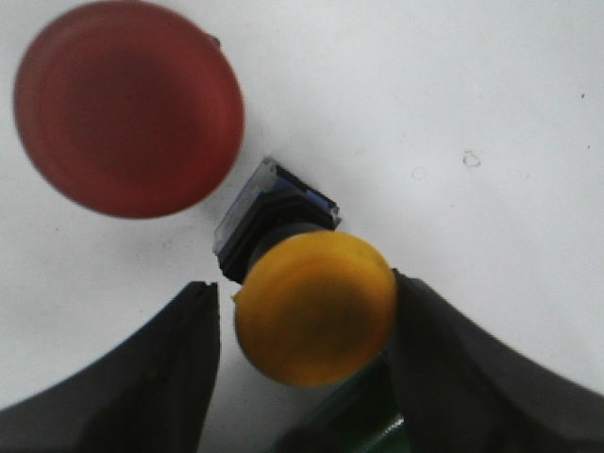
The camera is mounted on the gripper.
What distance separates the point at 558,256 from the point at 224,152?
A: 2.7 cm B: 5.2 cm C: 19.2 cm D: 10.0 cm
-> C
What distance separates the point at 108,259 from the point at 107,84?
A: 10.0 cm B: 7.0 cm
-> A
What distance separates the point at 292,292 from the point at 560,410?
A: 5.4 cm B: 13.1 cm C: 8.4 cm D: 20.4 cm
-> A
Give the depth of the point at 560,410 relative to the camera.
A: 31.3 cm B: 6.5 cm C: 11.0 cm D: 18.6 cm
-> B
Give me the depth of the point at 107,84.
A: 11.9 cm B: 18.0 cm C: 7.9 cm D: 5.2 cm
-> C
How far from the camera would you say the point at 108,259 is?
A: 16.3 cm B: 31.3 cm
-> A
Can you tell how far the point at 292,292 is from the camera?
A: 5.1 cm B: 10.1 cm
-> B
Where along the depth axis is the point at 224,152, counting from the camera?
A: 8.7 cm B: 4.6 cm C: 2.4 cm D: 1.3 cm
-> A
